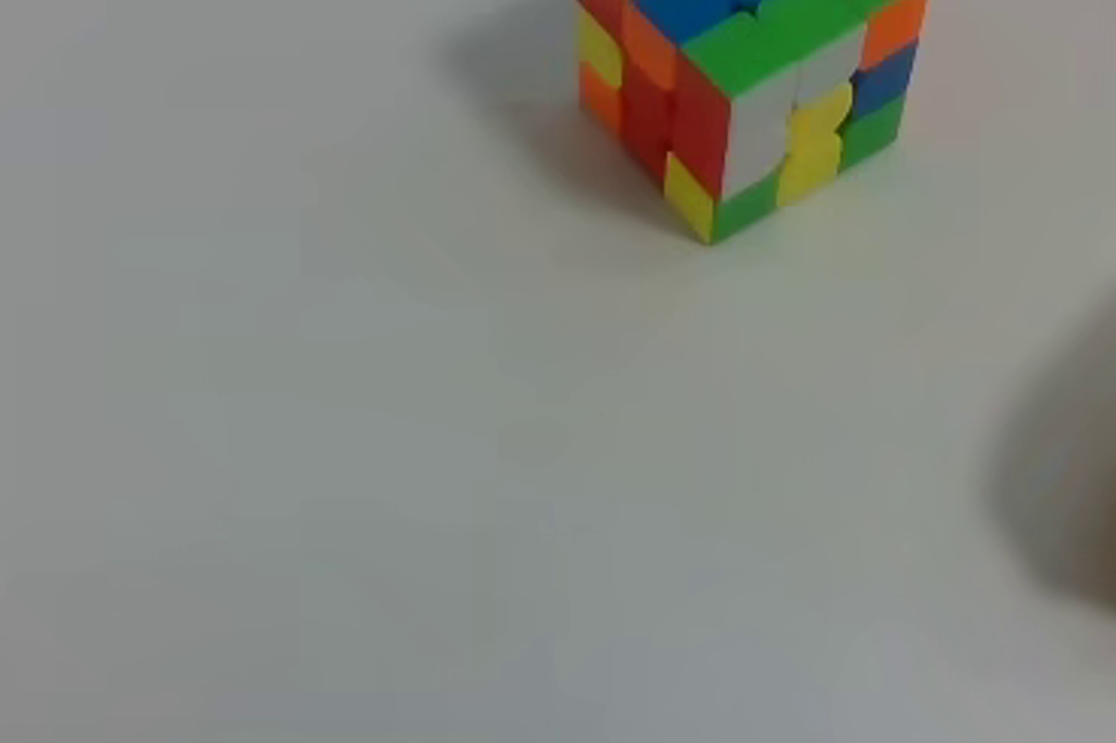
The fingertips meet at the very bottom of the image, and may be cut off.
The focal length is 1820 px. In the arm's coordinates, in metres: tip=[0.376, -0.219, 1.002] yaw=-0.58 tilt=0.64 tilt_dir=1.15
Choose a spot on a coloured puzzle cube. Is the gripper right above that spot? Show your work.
Coloured puzzle cube: pixel (744, 80)
Spot straight below the gripper: (652, 714)
Offset right in the image ~ 0.019 m
Offset up in the image ~ 0.102 m
Image right, in the arm's axes = (cos(yaw), sin(yaw)) = (cos(-0.58), sin(-0.58)) = (0.836, -0.548)
Image up, in the arm's axes = (-sin(yaw), cos(yaw)) = (0.548, 0.836)
Move = offset right * image right + offset up * image up = 0.019 * (0.836, -0.548) + 0.102 * (0.548, 0.836) = (0.072, 0.075) m
Goal = tip + move = (0.376, -0.219) + (0.072, 0.075) = (0.448, -0.144) m
Distance to move = sqrt(0.072**2 + 0.075**2) = 0.104 m
Lined up (within 0.02 m)? 0.104 >= 0.02, so no
